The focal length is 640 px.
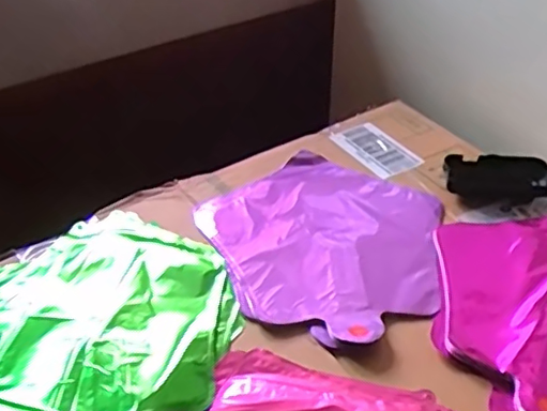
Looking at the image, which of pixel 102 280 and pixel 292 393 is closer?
pixel 292 393

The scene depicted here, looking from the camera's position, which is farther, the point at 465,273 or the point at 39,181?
the point at 39,181

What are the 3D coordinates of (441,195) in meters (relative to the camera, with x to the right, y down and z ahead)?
(0.179, -0.010, 0.692)

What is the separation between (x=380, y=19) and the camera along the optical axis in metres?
1.097

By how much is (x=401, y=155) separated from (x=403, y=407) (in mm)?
347

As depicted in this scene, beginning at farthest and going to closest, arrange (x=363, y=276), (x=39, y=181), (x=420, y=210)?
(x=39, y=181), (x=420, y=210), (x=363, y=276)

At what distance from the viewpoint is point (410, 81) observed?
116.9cm

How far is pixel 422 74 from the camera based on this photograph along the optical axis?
1.166 metres

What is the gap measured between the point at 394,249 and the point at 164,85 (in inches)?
23.44

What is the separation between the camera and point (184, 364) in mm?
512

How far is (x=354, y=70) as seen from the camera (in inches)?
44.59

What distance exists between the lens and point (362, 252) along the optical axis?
2.024ft

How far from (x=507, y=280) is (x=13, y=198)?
30.92 inches

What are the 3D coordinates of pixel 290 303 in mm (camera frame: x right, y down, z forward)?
(15, 86, 560)

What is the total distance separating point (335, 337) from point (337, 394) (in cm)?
5.4

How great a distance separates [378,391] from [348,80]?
73.5 cm

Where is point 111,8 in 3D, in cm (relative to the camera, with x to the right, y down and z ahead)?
(-27.7, -33.7, 110.3)

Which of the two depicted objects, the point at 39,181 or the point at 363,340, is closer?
the point at 363,340

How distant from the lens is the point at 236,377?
0.506 metres

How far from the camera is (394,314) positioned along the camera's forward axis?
55.5cm

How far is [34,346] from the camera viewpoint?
53.0cm

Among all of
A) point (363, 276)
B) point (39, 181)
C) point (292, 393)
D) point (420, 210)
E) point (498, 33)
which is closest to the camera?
point (292, 393)

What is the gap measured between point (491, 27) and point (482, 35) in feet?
0.067
